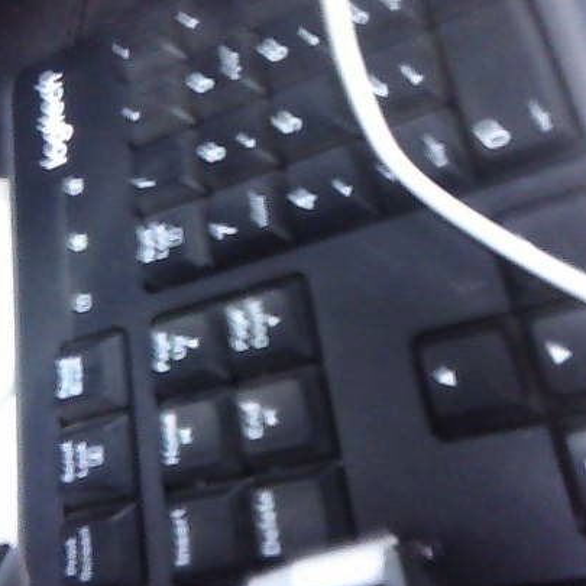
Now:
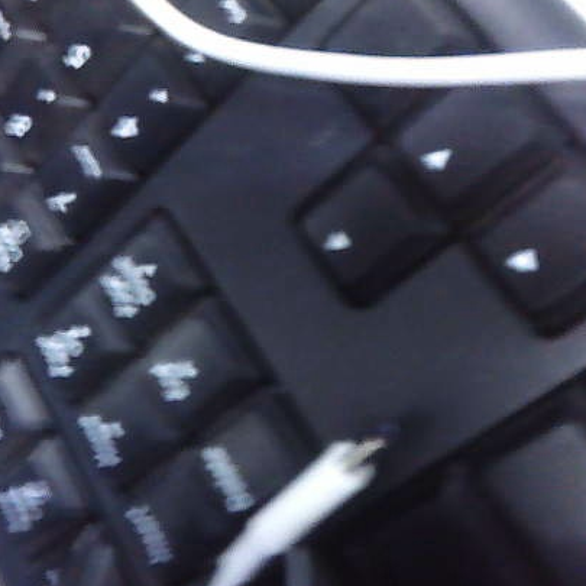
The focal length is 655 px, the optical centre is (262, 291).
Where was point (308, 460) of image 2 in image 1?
[343, 541]
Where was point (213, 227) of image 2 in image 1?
[341, 313]
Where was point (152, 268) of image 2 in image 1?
[275, 320]
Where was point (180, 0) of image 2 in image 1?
[394, 122]
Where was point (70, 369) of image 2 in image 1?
[165, 367]
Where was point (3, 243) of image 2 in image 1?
[154, 239]
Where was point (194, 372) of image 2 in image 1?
[274, 421]
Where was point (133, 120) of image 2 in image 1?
[312, 197]
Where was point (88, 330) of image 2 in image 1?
[196, 344]
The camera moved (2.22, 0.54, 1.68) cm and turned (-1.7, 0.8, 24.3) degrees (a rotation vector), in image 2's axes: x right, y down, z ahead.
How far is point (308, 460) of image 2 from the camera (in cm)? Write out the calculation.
In image 1: (343, 541)
Lens distortion: small
Corrected for the turn = (343, 541) rotated by (1.7, -0.8, -24.3) degrees = (424, 466)
Parallax in x = 424 - 308 = 116 px
Pixels from centre = 424 - 262 = 162 px
Depth = (focal length · move right - pixels from centre · move ahead) / parallax = (655 · 2.22 - 162 · 1.68) / 116 = (1454.1 - 272.16) / 116 = 1181.94 / 116 = 10.2 cm
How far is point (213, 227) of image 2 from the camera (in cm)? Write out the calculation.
In image 1: (341, 313)
Lens distortion: small
Corrected for the turn = (341, 313) rotated by (1.7, -0.8, -24.3) degrees = (330, 262)
Parallax in x = 330 - 213 = 117 px
Pixels from centre = 330 - 262 = 68 px
Depth = (focal length · move right - pixels from centre · move ahead) / parallax = (655 · 2.22 - 68 · 1.68) / 117 = (1454.1 - 114.24) / 117 = 1339.86 / 117 = 11.5 cm
